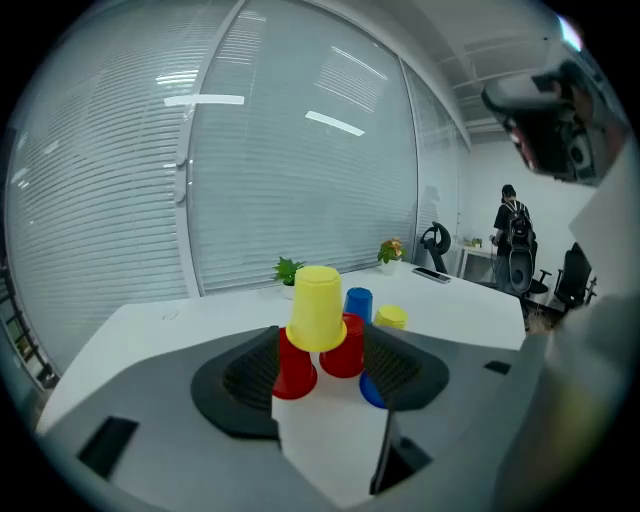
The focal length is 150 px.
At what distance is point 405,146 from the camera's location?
65.8cm

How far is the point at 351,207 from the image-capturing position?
0.573 m

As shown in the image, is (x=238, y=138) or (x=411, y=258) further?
(x=411, y=258)

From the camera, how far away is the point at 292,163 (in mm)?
435

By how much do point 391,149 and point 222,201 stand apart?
29.95 inches

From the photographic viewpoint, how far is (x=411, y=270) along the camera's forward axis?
640 mm

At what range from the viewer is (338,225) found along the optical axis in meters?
0.562

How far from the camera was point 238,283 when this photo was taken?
0.430 m

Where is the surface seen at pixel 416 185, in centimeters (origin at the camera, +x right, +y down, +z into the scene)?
(55.5, -39.8, 75.0)

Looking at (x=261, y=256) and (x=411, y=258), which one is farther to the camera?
(x=411, y=258)

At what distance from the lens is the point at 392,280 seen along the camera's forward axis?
53.3 cm

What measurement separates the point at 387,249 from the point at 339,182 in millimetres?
316

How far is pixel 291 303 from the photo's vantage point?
14.85 inches

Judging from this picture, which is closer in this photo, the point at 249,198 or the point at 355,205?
the point at 249,198

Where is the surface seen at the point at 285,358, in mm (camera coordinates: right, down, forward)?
(-38, 112, 140)

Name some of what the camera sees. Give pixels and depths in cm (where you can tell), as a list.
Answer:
- yellow cup (317, 307): 14.1 cm
- person (511, 218)

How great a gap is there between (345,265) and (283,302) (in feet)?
1.053

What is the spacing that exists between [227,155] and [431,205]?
3.795ft
